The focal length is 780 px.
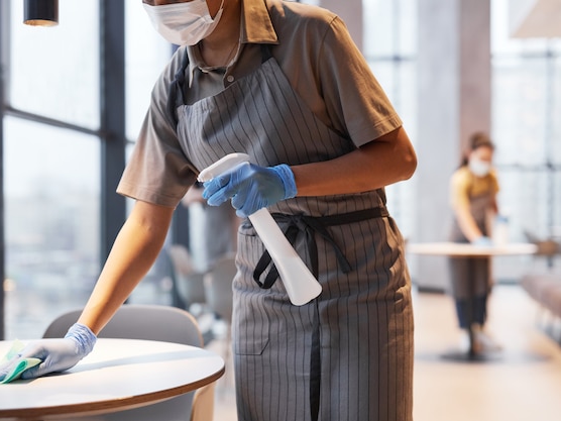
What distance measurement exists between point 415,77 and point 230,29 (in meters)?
9.24

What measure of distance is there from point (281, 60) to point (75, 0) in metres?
3.08

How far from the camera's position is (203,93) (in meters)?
1.72

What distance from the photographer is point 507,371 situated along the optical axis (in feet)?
17.2

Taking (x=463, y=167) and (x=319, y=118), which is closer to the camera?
(x=319, y=118)

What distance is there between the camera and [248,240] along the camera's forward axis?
1.74 metres

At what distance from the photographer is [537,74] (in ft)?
36.7

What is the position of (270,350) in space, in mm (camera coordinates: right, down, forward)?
(-21, 300, 1673)

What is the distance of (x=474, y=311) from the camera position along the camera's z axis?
5889mm

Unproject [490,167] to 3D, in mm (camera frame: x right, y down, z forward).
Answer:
(1661, -342, 6178)

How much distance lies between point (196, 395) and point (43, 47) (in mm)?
2386

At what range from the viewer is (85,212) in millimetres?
4496

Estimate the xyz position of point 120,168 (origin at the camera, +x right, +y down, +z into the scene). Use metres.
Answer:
(-1.01, -0.27, 4.92)

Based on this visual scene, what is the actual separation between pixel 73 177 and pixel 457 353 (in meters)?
3.13

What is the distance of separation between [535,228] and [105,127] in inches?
307

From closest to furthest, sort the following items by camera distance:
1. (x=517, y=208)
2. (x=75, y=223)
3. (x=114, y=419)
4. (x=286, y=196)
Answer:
(x=286, y=196), (x=114, y=419), (x=75, y=223), (x=517, y=208)

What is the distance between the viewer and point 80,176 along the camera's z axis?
14.4 feet

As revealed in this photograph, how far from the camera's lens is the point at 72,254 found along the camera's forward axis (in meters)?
4.16

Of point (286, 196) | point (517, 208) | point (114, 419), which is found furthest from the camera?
point (517, 208)

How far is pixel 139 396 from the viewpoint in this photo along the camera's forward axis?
4.36 ft

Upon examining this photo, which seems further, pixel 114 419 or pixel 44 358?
pixel 114 419

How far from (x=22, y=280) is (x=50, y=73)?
1.09 meters

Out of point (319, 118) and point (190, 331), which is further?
point (190, 331)
